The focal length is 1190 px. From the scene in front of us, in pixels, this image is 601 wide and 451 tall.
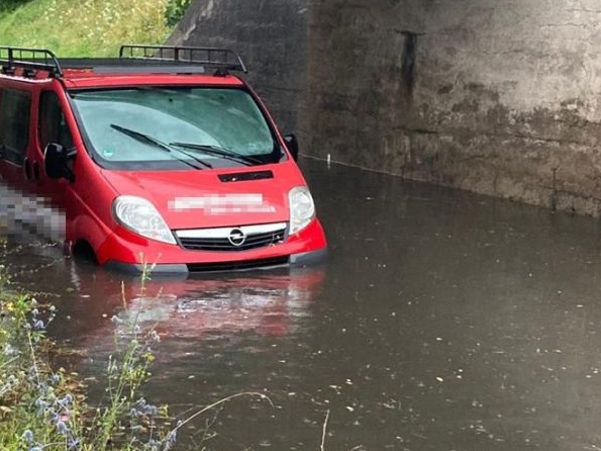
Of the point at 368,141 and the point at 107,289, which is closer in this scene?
the point at 107,289

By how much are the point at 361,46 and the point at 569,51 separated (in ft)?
14.6

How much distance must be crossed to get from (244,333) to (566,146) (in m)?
6.29

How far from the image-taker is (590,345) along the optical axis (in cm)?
793

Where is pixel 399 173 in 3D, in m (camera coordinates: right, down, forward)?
(1.33, -0.70, 16.22)

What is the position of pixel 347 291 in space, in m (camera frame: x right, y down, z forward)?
(0.37, 0.52, 9.40)

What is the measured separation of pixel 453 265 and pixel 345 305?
194cm

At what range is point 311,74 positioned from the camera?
18210 mm

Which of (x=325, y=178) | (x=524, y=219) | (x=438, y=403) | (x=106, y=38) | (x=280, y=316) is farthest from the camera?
(x=106, y=38)

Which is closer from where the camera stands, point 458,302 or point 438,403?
point 438,403

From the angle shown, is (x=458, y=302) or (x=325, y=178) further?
(x=325, y=178)

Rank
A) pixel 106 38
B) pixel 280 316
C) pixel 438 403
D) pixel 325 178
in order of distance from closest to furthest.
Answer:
pixel 438 403 → pixel 280 316 → pixel 325 178 → pixel 106 38

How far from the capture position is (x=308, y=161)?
18196 mm

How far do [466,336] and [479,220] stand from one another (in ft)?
15.9

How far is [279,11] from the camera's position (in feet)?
62.0

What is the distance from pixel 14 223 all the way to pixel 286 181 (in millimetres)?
2810

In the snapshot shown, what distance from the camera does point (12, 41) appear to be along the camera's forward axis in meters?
39.4

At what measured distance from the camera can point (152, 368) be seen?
7.06 metres

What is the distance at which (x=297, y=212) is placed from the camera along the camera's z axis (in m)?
10.0

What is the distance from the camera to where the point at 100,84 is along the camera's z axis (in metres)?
10.6

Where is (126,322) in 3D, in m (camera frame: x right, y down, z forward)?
(-1.18, 0.66, 8.07)

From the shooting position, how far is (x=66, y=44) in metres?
35.8

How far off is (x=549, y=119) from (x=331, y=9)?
5.25 meters
